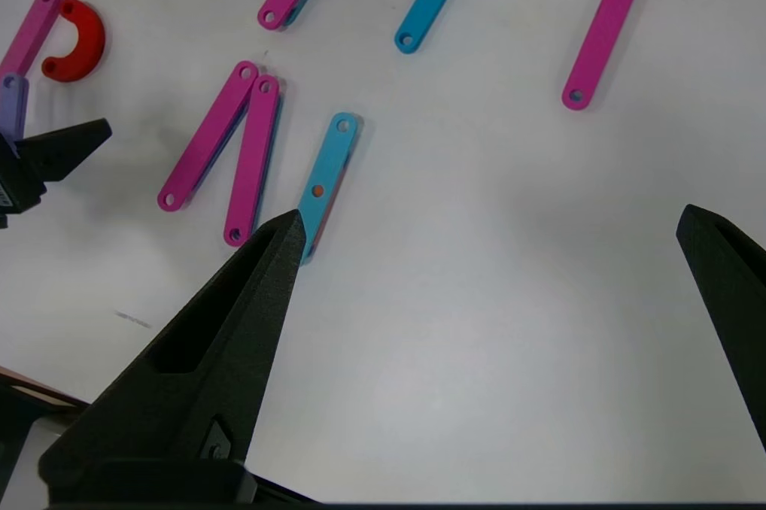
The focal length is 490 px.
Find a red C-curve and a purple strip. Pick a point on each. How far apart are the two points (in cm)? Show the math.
Red C-curve: at (82, 40), depth: about 39.2 cm
Purple strip: at (10, 104), depth: about 33.0 cm
Difference in the image plane: about 7.0 cm
Depth difference = 39.2 - 33.0 = 6.2 cm
Straight-line distance = sqrt(difference in the image plane^2 + depth difference^2) = sqrt(7.0^2 + 6.2^2) = 9.4 cm
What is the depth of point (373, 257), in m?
0.35
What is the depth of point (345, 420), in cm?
34.8
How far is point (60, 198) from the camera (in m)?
0.40
